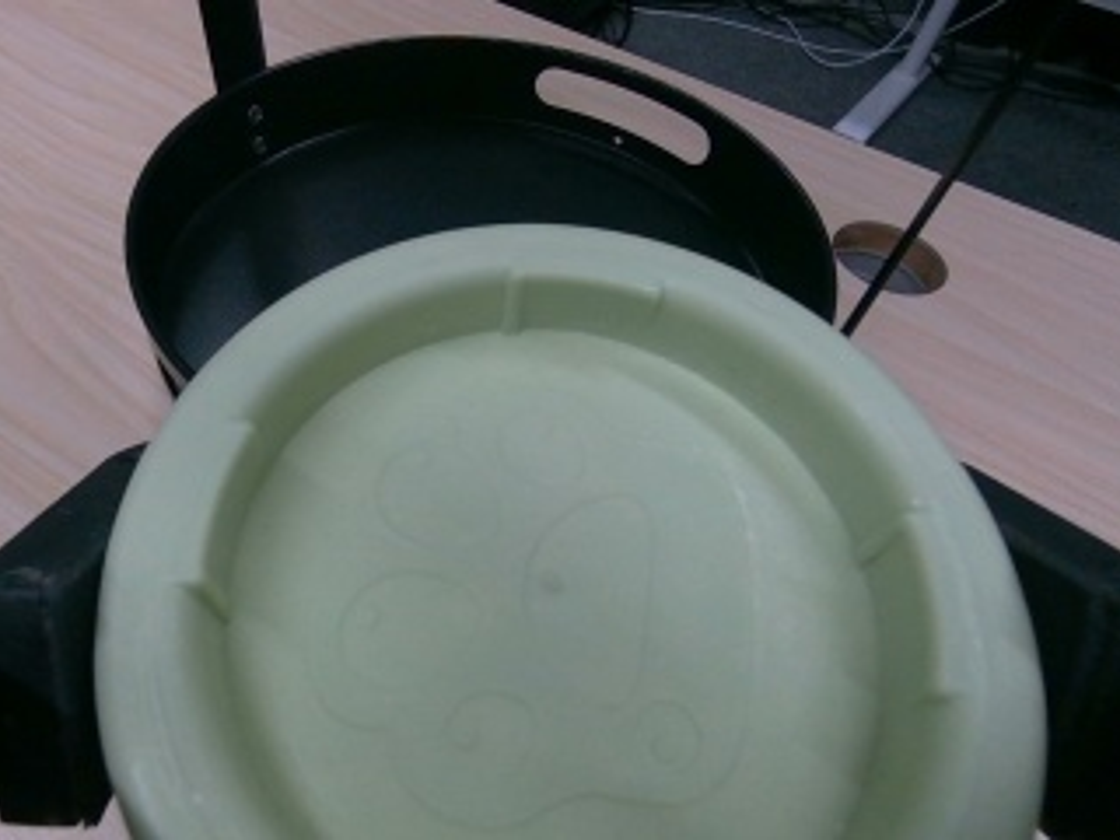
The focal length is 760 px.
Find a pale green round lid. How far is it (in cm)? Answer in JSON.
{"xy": [561, 579], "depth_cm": 7.6}
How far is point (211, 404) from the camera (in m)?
0.076
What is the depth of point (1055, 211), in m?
1.400
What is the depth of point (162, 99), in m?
0.376
